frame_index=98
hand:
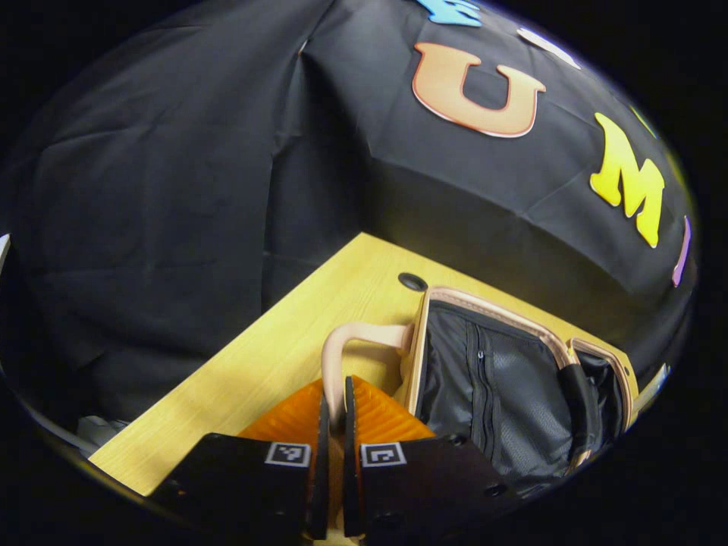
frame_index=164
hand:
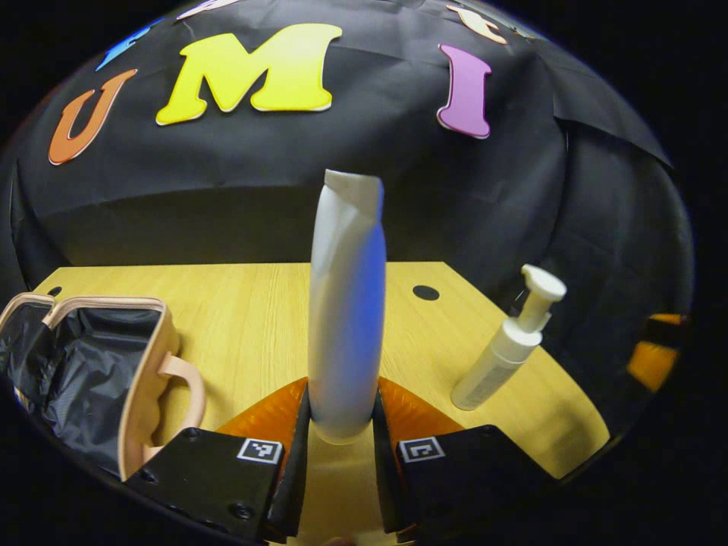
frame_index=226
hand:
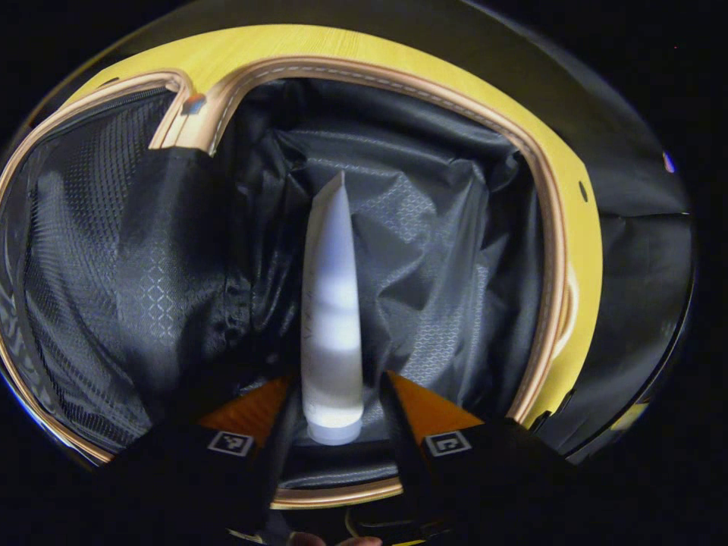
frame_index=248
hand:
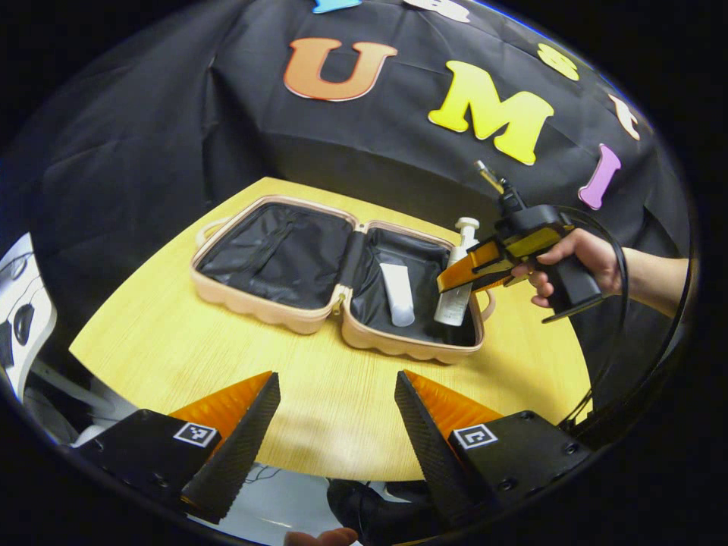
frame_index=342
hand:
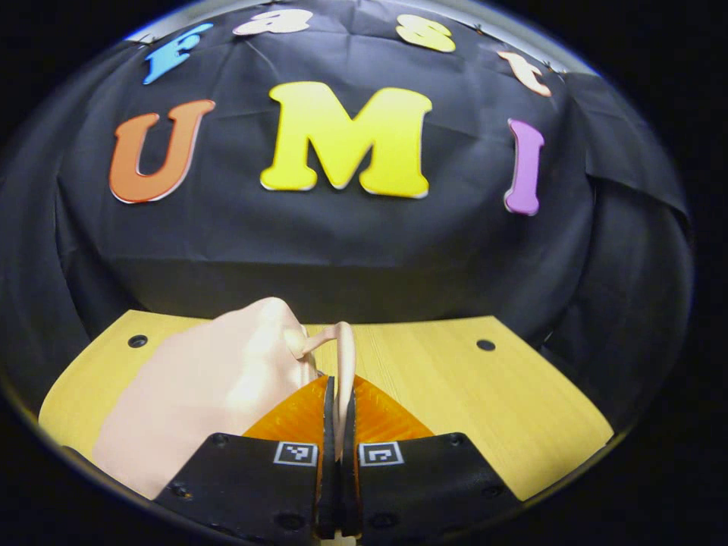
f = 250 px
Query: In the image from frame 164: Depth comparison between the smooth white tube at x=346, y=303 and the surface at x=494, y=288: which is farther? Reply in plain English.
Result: Checking the smooth white tube at x=346, y=303 against the surface at x=494, y=288, the farther from the camera turns out to be the surface at x=494, y=288.
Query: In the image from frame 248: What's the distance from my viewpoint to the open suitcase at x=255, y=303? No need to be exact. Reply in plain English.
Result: The open suitcase at x=255, y=303 sits 27 cm from the camera.
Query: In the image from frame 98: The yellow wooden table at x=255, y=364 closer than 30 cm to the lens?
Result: yep
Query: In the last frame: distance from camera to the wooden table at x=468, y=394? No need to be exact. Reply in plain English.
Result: The wooden table at x=468, y=394 has a depth from the camera of 35 cm.
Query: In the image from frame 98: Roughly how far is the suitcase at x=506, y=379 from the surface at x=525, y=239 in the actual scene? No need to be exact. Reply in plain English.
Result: Measured point to point, the suitcase at x=506, y=379 and the surface at x=525, y=239 are 34 cm apart.
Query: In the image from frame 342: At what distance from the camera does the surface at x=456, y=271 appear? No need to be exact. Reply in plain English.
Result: The estimated depth of the surface at x=456, y=271 from the camera is 53 cm.
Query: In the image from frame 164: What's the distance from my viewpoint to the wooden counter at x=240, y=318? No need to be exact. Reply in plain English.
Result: The camera sees the wooden counter at x=240, y=318 at a depth of 30 cm.
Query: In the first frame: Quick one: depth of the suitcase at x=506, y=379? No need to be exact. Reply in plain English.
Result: The estimated depth of the suitcase at x=506, y=379 from the camera is 16 cm.
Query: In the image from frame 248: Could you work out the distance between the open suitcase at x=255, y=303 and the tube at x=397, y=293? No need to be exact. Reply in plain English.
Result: The 3D distance between the open suitcase at x=255, y=303 and the tube at x=397, y=293 comes to 23 cm.
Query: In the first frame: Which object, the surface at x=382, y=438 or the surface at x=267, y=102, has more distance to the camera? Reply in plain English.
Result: Measured from the camera, the farther of the surface at x=382, y=438 and the surface at x=267, y=102 is the surface at x=267, y=102.
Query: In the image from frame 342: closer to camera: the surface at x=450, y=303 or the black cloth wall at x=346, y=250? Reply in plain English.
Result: Of the surface at x=450, y=303 and the black cloth wall at x=346, y=250, nearest the camera position is the black cloth wall at x=346, y=250.
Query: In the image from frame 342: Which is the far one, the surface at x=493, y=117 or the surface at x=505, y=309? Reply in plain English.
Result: Comparing the surface at x=493, y=117 with the surface at x=505, y=309, the object at greater depth is the surface at x=505, y=309.
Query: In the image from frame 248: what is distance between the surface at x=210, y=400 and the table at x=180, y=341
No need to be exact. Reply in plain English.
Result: A string stretched from the surface at x=210, y=400 to the table at x=180, y=341 would measure 22 cm.
